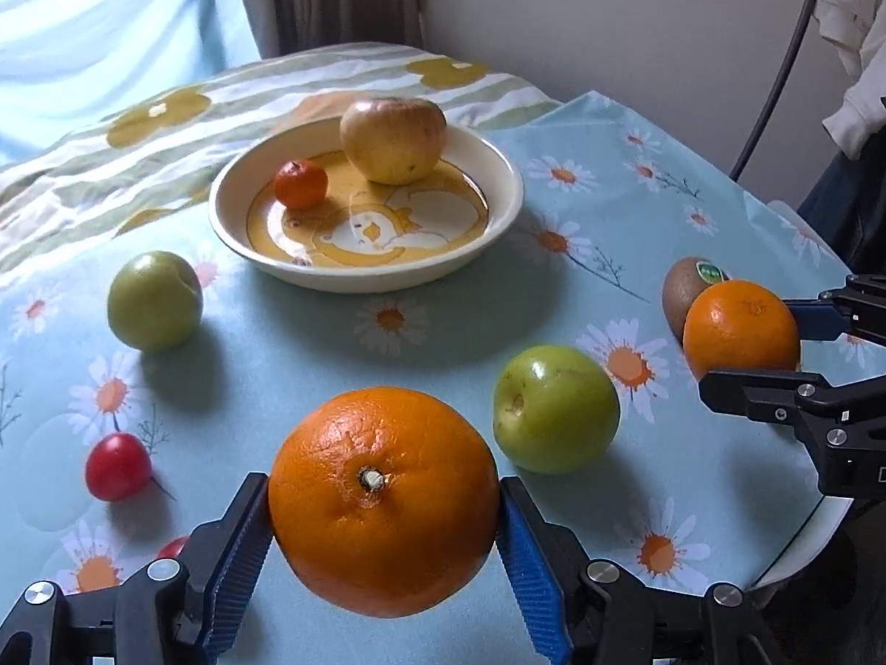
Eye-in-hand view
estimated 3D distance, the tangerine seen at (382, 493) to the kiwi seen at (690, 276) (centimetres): 23
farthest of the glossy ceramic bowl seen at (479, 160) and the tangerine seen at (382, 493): glossy ceramic bowl
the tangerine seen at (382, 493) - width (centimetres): 5
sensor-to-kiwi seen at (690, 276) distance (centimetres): 22
